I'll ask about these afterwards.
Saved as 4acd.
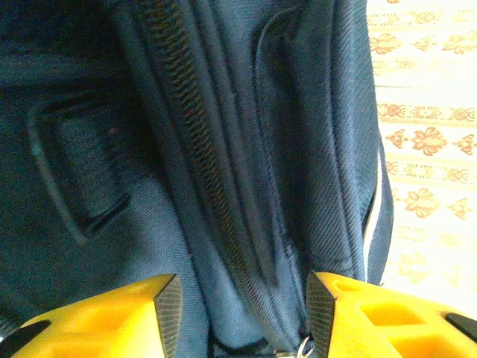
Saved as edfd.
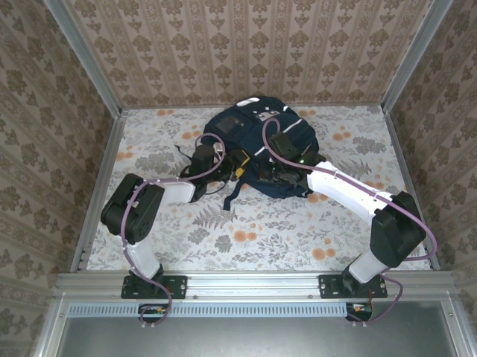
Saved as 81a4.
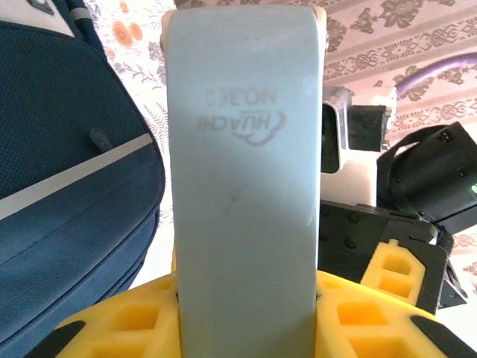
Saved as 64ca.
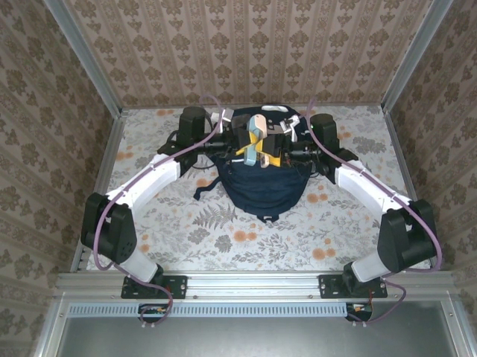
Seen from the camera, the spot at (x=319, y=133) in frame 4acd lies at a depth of 86 mm.
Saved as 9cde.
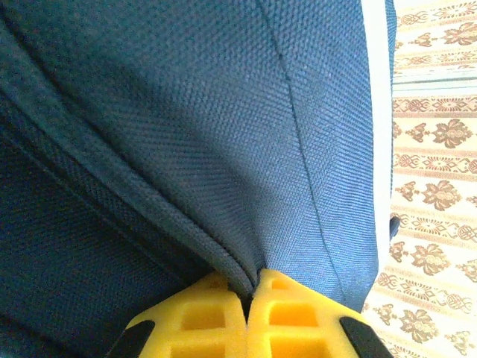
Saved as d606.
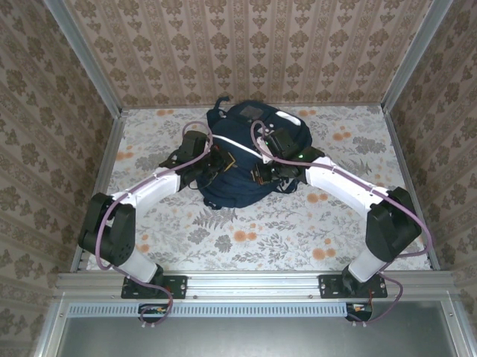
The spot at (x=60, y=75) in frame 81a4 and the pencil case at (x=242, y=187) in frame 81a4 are 205 mm apart.
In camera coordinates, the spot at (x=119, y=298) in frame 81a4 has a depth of 74 mm.
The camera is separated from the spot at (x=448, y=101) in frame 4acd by 644 mm.
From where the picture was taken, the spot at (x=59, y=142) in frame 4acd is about 76 mm away.
